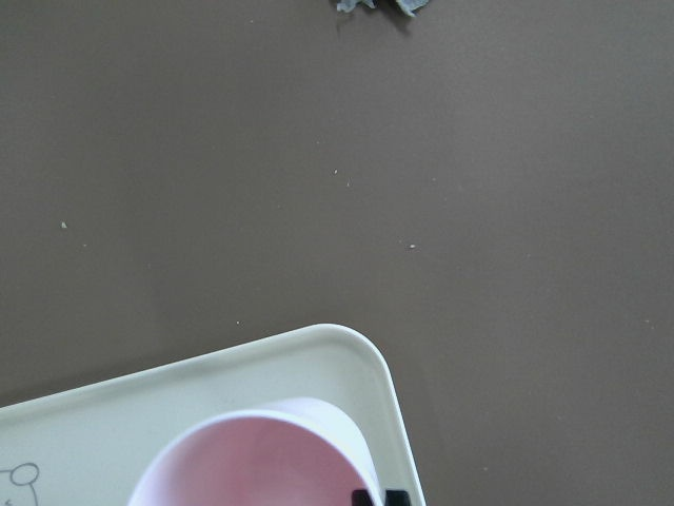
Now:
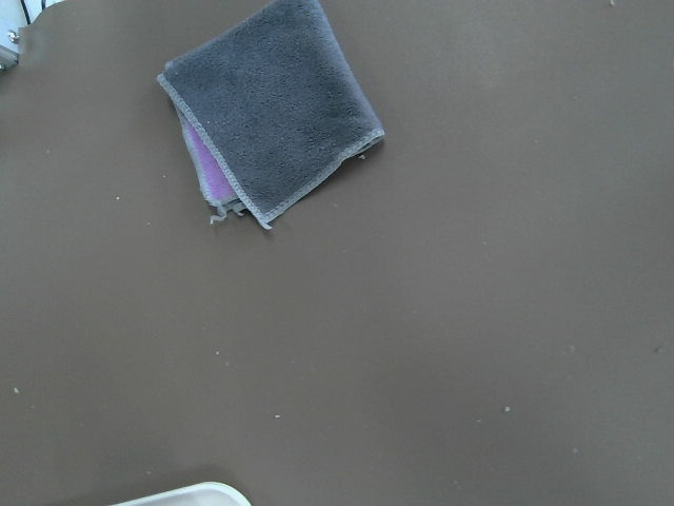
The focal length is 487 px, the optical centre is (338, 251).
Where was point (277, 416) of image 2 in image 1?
[412, 246]
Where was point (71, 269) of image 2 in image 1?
[147, 78]
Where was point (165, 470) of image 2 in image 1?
[260, 319]
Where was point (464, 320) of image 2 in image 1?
[653, 125]
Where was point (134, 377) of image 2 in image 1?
[223, 206]
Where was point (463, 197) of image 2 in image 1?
out of view
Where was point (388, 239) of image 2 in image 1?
[556, 33]
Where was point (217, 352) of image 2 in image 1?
[334, 172]
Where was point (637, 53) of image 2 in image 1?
out of view
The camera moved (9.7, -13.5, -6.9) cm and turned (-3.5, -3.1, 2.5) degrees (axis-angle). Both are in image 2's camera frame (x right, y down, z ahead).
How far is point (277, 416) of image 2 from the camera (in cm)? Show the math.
In image 1: (412, 246)
Lens distortion: small
Corrected for the turn = (412, 246) rotated by (3.5, 3.1, -2.5) degrees = (438, 212)
Shift in y = 212 - 416 = -204 px
Pixels from centre = 212 - 251 = -39 px
Depth = (focal length * move down - pixels from centre * move ahead) / shift = (487 * (-13.5) - (-39) * (-6.9)) / (-204) = (-6574.5 - 269.1) / (-204) = -6843.6 / (-204) = 33.5 cm
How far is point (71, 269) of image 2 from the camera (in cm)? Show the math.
In image 1: (147, 78)
Lens distortion: small
Corrected for the turn = (147, 78) rotated by (3.5, 3.1, -2.5) degrees = (165, 56)
Shift in y = 56 - 269 = -213 px
Pixels from centre = 56 - 251 = -195 px
Depth = (focal length * move down - pixels from centre * move ahead) / shift = (487 * (-13.5) - (-195) * (-6.9)) / (-213) = (-6574.5 - 1345.5) / (-213) = -7920 / (-213) = 37.2 cm
